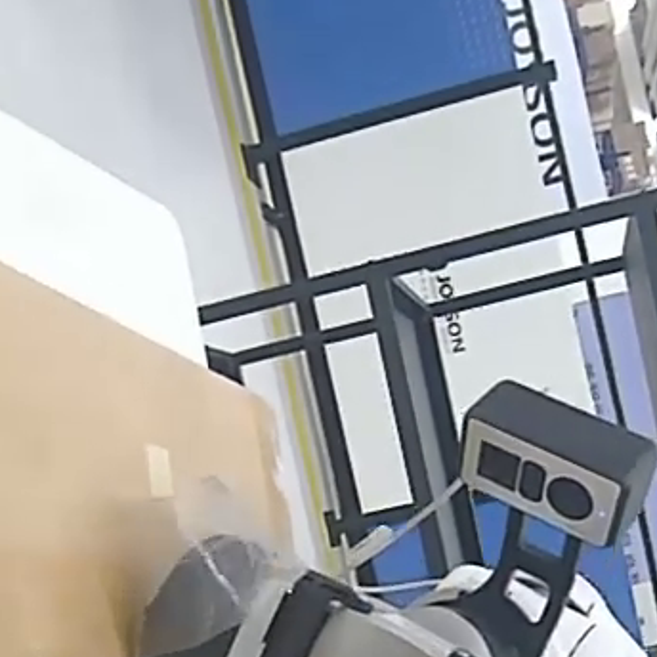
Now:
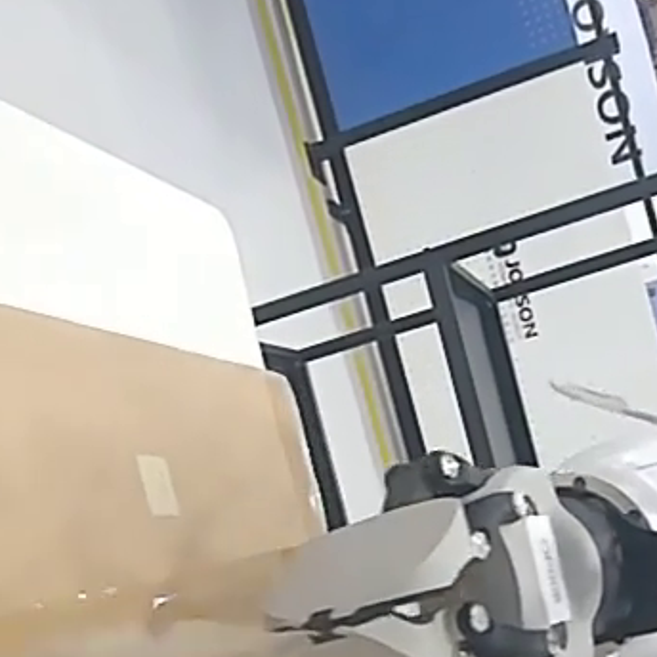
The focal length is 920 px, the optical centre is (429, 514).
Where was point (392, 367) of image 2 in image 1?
[320, 376]
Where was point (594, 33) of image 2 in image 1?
[531, 57]
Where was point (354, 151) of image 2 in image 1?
[290, 157]
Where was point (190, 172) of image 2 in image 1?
[124, 166]
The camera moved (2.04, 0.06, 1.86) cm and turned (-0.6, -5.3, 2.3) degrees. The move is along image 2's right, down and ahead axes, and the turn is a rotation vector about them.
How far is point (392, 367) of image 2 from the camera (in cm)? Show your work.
Same point in image 1: (320, 376)
Lens distortion: small
Corrected for the turn = (320, 376) rotated by (0.6, 5.3, -2.3) degrees = (400, 370)
Disparity in x = 400 - 392 = 8 px, too small to triangulate
Estimated depth ~ 332.2 cm
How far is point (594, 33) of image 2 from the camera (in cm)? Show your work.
Same point in image 1: (531, 57)
Lens distortion: too large to triangulate
Estimated depth ~ 301.7 cm
